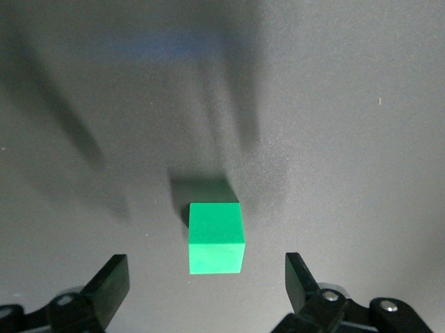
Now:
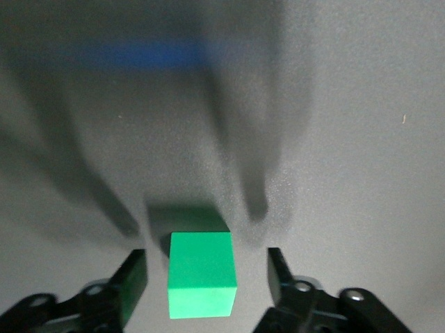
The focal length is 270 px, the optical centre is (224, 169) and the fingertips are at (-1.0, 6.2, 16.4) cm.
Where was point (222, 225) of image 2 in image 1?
[232, 196]
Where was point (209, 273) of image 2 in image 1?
[221, 233]
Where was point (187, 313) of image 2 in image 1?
[204, 268]
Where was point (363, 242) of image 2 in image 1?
[356, 213]
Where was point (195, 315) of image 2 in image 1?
[210, 270]
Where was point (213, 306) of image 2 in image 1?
[226, 261]
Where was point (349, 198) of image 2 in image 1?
[340, 172]
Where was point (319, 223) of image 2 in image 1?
[315, 195]
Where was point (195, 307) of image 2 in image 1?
[211, 262]
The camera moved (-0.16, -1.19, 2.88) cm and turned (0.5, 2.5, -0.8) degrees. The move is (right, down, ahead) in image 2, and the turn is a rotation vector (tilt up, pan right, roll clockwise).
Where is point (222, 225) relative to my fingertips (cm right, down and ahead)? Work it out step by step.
Match in image 1: (232, 196)
Lens distortion: small
Without the rotation = (232, 196) rotated by (-0.5, -2.5, 0.8) degrees = (220, 198)
Disparity in y = 198 - 225 = -27 px
Pixels from centre = 198 - 169 = 29 px
Depth = (focal length * move down - pixels from centre * move ahead) / disparity = (270 * (-1.19) - 29 * 2.88) / (-27) = (-321.3 - 83.52) / (-27) = -404.82 / (-27) = 15.0 cm
Right of the camera = (x - centre x) * depth / focal length = (222 - 224) * 15.0 / 270 = -0.1 cm
Down from the camera = (y - centre y) * depth / focal length = (225 - 169) * 15.0 / 270 = 3.1 cm
From the fingertips = (right, down, depth) - fingertips = (-0.1, 3.1, 15.0) - (-1.0, 6.2, 16.4) = (0.9, -3.1, -1.4) cm
Would closing now pinch that exact spot? no
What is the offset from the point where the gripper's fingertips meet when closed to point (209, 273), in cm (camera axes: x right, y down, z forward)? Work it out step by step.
Match in image 1: (221, 233)
Lens distortion: small
Without the rotation = (221, 233) rotated by (-0.5, -2.5, 0.8) degrees = (208, 235)
Disparity in y = 235 - 273 = -38 px
Pixels from centre = 235 - 169 = 66 px
Depth = (focal length * move down - pixels from centre * move ahead) / disparity = (270 * (-1.19) - 66 * 2.88) / (-38) = (-321.3 - 190.08) / (-38) = -511.38 / (-38) = 13.5 cm
Right of the camera = (x - centre x) * depth / focal length = (209 - 224) * 13.5 / 270 = -0.8 cm
Down from the camera = (y - centre y) * depth / focal length = (273 - 169) * 13.5 / 270 = 5.2 cm
From the fingertips = (right, down, depth) - fingertips = (-0.8, 5.2, 13.5) - (-1.0, 6.2, 16.4) = (0.2, -1.0, -2.9) cm
Would closing now pinch that exact spot? maybe
